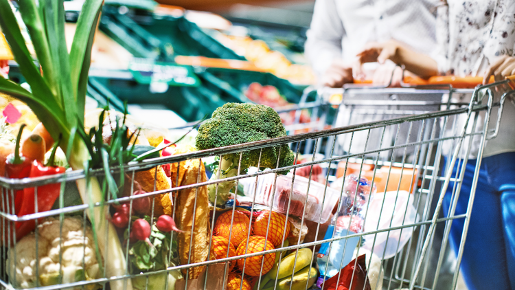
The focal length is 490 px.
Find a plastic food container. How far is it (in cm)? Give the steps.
Position in the image: (296, 196)
Edges: (250, 185), (335, 205)
Apparent size = sqrt((335 - 250)**2 + (205 - 185)**2) = 87 px
True size ~ 15.7 cm
Depth = focal length * true size / apparent size = 490 * 15.7 / 87 = 88.4 cm
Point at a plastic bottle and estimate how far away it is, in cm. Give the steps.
Position in the image: (344, 228)
Edges: (321, 287), (363, 177)
Apparent size = sqrt((363 - 321)**2 + (287 - 177)**2) = 118 px
True size ~ 23.1 cm
Depth = focal length * true size / apparent size = 490 * 23.1 / 118 = 95.9 cm
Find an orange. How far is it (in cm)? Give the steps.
Position in the image: (255, 260)
Edges: (253, 236), (257, 275)
Apparent size = sqrt((257 - 253)**2 + (275 - 236)**2) = 39 px
True size ~ 6.6 cm
Depth = focal length * true size / apparent size = 490 * 6.6 / 39 = 82.9 cm
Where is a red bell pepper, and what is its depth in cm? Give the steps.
Position in the image: (42, 194)
Edges: (18, 239), (60, 138)
Apparent size = sqrt((60 - 18)**2 + (239 - 138)**2) = 109 px
True size ~ 14.9 cm
Depth = focal length * true size / apparent size = 490 * 14.9 / 109 = 67.0 cm
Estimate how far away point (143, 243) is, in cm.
71.1
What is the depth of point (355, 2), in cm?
134.7
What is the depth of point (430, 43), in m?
1.235
